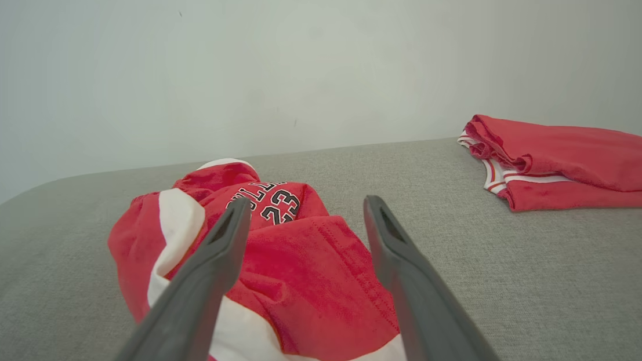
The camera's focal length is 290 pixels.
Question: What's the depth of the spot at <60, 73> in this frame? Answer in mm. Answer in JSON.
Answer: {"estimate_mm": 631}

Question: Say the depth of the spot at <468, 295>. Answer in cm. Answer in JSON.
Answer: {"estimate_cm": 19.0}

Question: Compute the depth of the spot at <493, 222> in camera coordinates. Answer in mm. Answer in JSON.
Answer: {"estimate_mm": 245}

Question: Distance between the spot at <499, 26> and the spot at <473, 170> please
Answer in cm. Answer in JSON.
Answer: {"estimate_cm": 35.1}

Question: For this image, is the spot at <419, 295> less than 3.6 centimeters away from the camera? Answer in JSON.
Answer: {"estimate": false}

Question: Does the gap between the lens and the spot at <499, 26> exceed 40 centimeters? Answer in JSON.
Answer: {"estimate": true}

